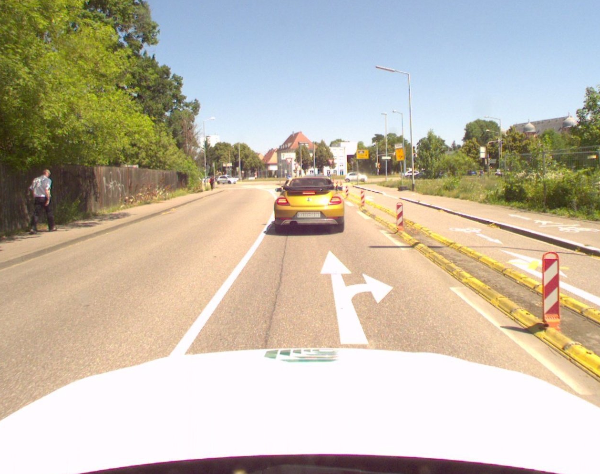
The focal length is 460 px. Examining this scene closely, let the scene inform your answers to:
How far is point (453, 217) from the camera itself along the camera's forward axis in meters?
15.3

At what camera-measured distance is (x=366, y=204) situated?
69.6 feet

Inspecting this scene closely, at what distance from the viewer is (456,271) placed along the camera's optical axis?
6.98 m

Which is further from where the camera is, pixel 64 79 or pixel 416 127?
pixel 416 127

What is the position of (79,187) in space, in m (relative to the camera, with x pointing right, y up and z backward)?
(-8.74, 1.97, -18.14)

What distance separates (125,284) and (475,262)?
5.57m

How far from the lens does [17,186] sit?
44.6ft

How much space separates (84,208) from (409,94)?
22.9 meters

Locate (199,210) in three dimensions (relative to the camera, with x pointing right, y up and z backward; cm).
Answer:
(-482, 130, -2194)

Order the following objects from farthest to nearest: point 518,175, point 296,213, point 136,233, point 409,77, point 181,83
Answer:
point 181,83 > point 409,77 > point 518,175 > point 136,233 > point 296,213

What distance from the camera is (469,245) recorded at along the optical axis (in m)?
9.60

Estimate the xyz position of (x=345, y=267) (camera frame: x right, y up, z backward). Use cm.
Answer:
(72, -45, -762)

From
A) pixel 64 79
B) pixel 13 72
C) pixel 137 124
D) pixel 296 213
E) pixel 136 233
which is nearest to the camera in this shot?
pixel 13 72

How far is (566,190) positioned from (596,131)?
973 centimetres

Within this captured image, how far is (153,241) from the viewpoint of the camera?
1156 cm

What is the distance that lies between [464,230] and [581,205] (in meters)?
4.32

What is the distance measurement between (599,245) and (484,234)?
276 centimetres

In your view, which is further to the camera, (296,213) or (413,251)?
(296,213)

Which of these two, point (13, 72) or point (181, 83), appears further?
point (181, 83)

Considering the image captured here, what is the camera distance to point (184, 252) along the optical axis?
958 centimetres

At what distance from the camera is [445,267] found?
7422mm

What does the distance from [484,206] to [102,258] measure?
44.6 ft

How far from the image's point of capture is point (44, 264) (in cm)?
875
